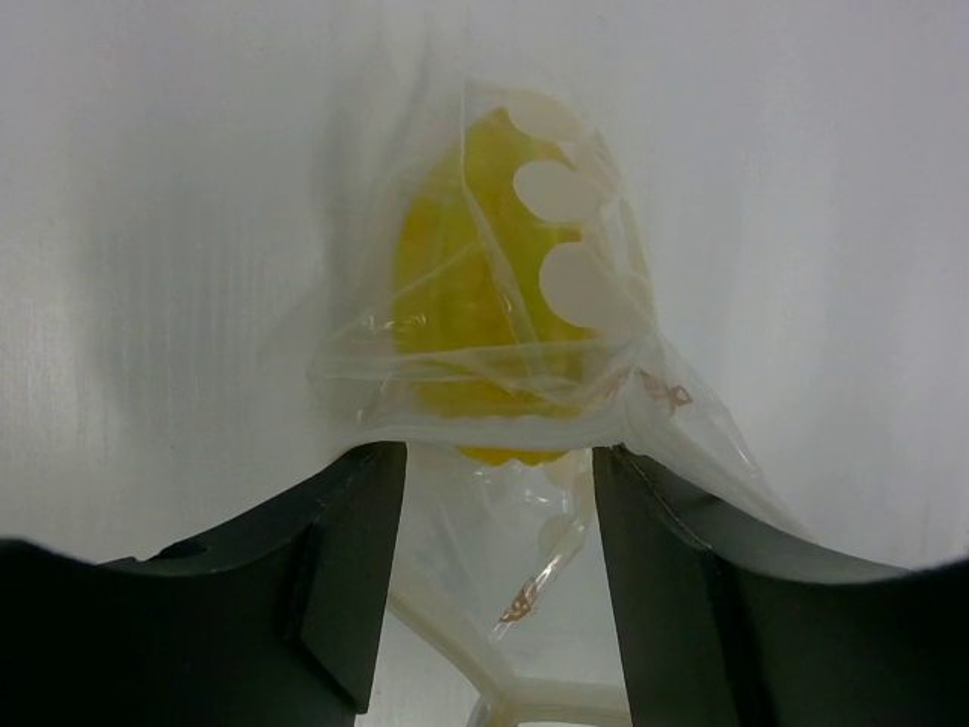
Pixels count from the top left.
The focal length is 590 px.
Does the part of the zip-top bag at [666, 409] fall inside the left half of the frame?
no
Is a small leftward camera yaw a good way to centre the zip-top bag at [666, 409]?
no
